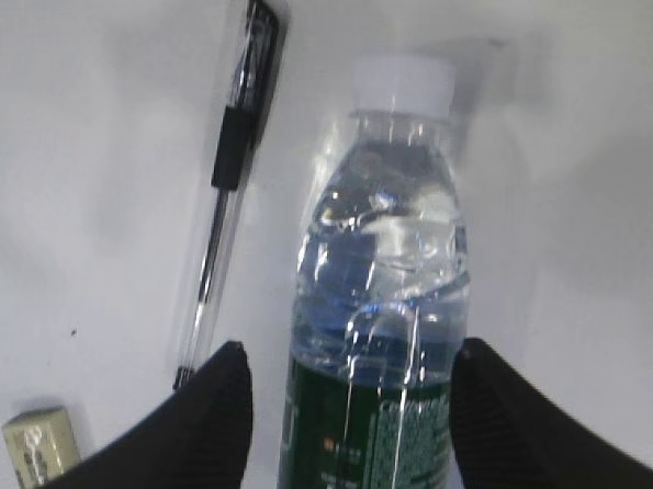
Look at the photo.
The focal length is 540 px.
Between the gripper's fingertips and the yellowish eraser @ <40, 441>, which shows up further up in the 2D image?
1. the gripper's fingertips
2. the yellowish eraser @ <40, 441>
1
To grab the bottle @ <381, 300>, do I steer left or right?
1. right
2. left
1
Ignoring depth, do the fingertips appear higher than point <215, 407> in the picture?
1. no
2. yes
2
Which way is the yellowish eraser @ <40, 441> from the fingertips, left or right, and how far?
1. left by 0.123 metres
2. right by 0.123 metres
1
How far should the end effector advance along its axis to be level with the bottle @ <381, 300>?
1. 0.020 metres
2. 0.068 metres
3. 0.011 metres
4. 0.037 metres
4
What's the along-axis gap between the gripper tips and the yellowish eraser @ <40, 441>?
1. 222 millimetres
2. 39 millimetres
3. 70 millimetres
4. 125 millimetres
3
